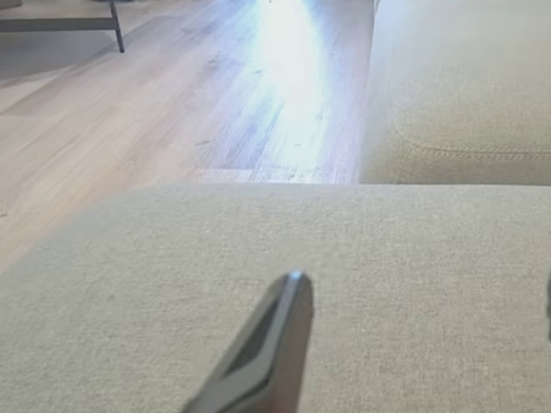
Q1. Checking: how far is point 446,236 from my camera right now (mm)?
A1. Around 370 millimeters.

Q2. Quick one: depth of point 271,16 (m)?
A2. Around 2.768 meters.

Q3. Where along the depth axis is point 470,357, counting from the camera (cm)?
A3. Around 26.8 centimeters.

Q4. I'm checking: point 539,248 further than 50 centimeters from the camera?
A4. No.

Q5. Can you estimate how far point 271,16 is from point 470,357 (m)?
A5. Around 2.664 meters.

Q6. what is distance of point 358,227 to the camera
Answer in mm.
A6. Around 397 millimeters.

